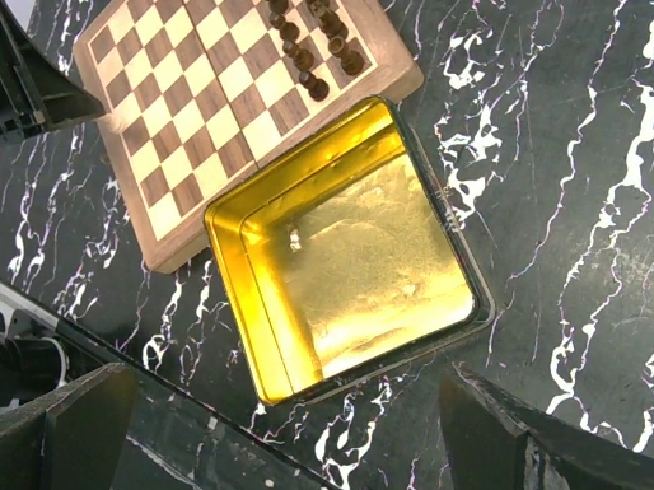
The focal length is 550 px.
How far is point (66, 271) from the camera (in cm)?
60.5
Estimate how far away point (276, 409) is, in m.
0.455
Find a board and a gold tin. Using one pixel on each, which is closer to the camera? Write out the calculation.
Board: at (187, 70), depth ≈ 50.1 cm
Gold tin: at (355, 287), depth ≈ 42.6 cm
Compare the depths: 42.6 < 50.1
Answer: gold tin
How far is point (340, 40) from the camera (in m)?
0.390
